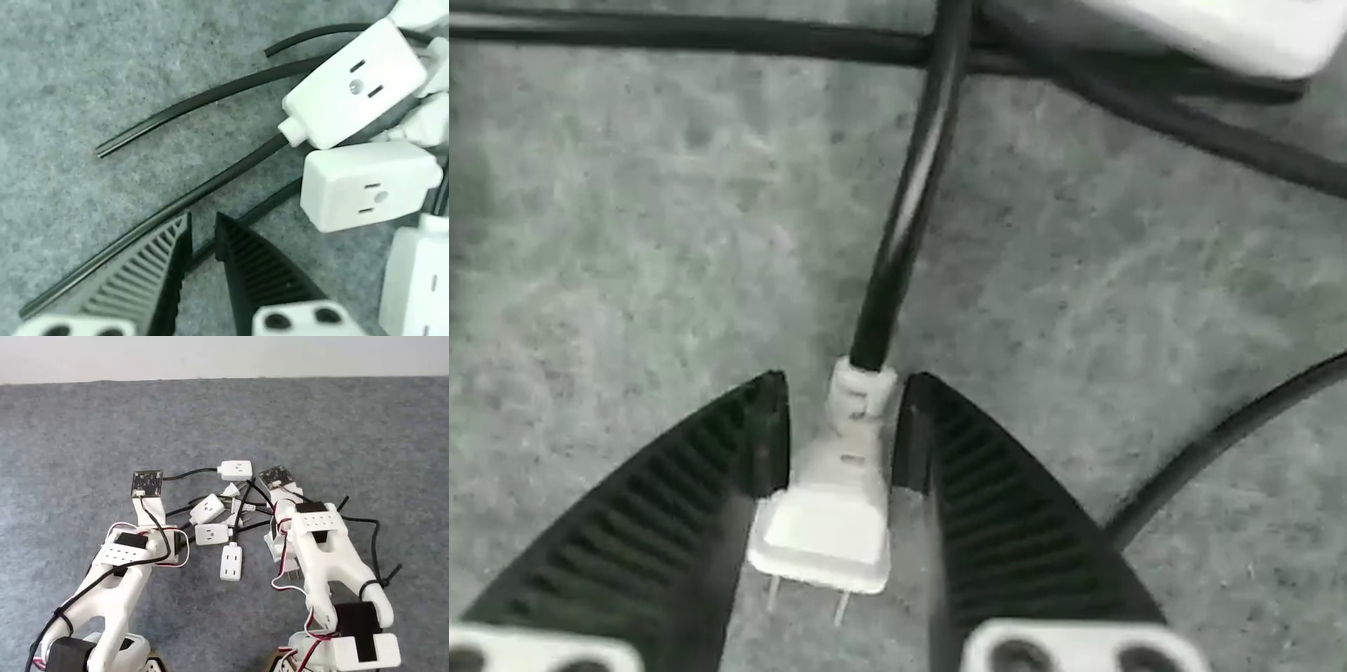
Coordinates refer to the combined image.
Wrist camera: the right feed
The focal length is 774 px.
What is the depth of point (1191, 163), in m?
0.121
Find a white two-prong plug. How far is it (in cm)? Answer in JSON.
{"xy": [822, 524], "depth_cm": 12.7}
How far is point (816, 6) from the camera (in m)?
0.112
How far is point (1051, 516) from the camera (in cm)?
9.4
